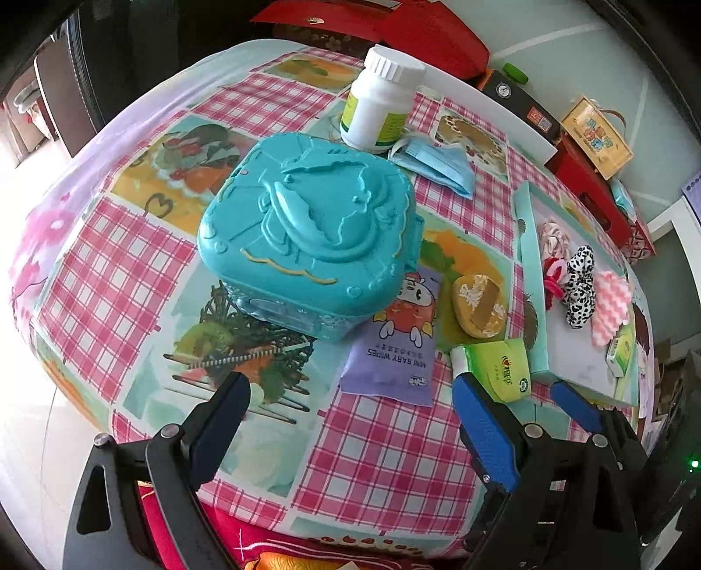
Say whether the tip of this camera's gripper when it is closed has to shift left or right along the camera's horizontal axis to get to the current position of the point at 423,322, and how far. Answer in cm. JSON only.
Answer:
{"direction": "right", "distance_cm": 4.8}

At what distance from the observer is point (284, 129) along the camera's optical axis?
22.0 cm

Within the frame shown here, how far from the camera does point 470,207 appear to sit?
242 mm

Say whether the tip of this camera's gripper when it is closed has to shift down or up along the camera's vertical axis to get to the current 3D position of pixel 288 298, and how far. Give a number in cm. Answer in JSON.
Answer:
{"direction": "up", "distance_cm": 3.6}

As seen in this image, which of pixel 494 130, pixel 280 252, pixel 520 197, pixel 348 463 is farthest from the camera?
pixel 494 130

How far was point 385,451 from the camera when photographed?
146 mm

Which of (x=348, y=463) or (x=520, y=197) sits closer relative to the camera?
(x=348, y=463)

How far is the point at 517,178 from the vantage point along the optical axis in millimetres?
298

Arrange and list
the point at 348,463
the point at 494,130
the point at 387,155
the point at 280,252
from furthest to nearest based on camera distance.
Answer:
the point at 494,130, the point at 387,155, the point at 348,463, the point at 280,252

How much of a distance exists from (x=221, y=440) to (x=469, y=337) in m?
0.178

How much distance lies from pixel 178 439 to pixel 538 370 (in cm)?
22.9

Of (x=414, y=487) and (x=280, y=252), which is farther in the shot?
(x=414, y=487)

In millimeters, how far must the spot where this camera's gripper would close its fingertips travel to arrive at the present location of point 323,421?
41

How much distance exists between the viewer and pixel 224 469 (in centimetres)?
11.8

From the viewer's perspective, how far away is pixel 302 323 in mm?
138

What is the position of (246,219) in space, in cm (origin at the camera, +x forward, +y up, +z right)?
(8.7, 2.9, -3.6)

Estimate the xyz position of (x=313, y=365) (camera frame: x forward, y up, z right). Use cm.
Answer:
(15.8, -3.9, -2.2)

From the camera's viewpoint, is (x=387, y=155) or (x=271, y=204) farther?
(x=387, y=155)

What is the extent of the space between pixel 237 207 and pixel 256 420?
0.371 ft

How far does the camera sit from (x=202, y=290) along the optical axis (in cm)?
15.6

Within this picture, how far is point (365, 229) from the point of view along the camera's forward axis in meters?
0.092

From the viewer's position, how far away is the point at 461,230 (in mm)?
225

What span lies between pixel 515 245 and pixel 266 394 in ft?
0.886

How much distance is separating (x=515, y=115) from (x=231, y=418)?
0.593 meters

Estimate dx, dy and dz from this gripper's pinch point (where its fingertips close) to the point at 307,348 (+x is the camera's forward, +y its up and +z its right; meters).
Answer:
(0.031, 0.006, -0.025)

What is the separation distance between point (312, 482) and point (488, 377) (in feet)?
0.421

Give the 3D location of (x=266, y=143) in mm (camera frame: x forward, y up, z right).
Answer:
(101, 71, -37)
